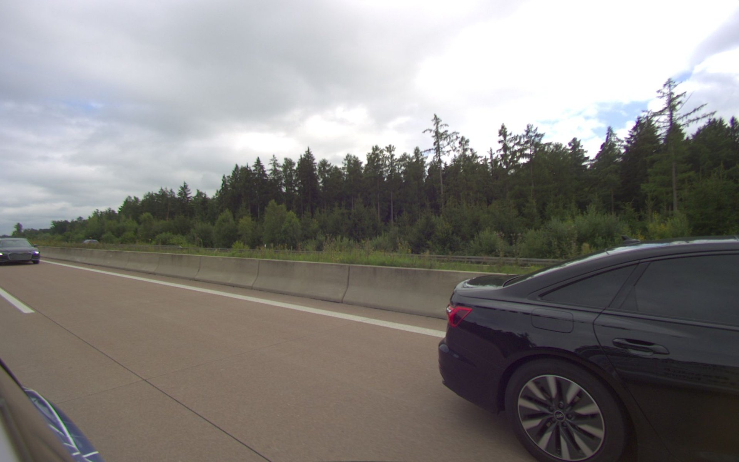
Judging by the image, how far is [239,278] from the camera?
1115 cm

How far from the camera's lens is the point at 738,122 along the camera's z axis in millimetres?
76690

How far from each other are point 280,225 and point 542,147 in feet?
170

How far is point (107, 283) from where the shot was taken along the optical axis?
41.2 feet

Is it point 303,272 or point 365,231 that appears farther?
point 365,231

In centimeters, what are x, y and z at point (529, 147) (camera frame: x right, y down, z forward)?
(3373, -1627, 7825)

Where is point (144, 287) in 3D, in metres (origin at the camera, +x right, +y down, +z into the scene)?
(-6.63, 1.68, 11.60)

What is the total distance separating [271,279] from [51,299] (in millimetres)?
5219

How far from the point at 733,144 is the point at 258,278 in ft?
333

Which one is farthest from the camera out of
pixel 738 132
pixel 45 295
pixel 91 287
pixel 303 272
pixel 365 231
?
pixel 738 132

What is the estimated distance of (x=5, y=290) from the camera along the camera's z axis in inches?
449

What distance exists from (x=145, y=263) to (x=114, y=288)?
519 centimetres

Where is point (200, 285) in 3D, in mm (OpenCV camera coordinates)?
(-5048, 1678, 11852)

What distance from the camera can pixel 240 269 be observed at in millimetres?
11273

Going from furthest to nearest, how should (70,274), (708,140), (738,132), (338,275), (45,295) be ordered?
(738,132) → (708,140) → (70,274) → (45,295) → (338,275)

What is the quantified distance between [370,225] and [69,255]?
4146cm

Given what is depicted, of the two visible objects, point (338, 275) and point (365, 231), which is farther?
point (365, 231)

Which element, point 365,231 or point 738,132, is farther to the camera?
point 738,132

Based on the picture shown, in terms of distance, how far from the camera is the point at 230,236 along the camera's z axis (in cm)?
7654

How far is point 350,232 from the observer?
62025 mm

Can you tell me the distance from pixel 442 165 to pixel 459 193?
656 cm

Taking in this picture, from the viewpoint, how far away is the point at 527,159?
262 feet

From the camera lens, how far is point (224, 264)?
1191 cm
